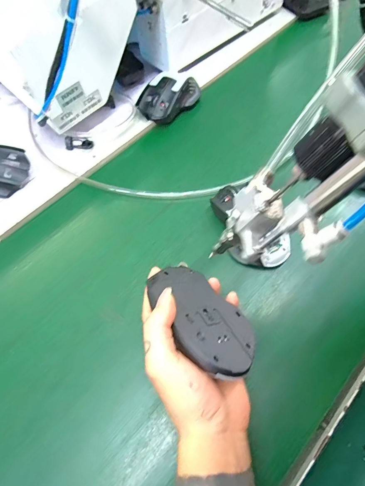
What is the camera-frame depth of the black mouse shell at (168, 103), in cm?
48.2
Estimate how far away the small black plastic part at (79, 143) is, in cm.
45.9
